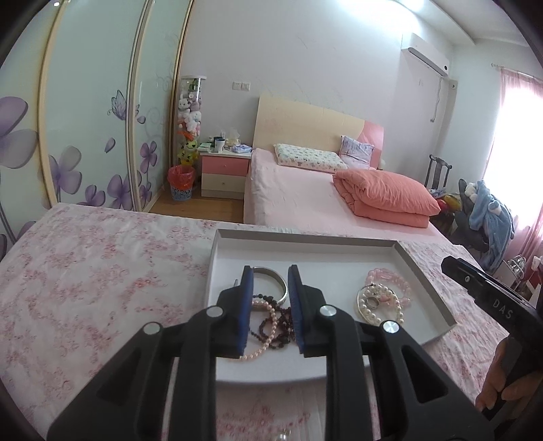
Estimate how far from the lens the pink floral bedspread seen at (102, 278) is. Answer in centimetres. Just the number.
20.1
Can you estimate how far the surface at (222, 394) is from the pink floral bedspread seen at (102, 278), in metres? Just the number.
0.207
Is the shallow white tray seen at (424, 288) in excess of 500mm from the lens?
No
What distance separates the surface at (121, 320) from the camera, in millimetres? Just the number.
166
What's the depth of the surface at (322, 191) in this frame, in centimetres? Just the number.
140.0
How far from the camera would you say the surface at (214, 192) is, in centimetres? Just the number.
195.2
